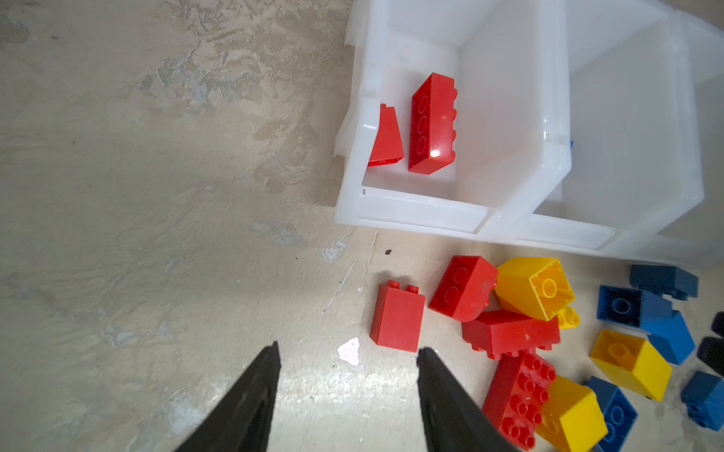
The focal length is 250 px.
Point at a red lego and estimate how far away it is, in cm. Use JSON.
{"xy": [461, 298], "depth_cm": 17.7}
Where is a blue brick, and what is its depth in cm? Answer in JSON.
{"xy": [617, 408], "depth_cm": 21.4}
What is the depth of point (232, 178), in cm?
18.0
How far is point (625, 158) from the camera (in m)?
0.201
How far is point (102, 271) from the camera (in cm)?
15.5
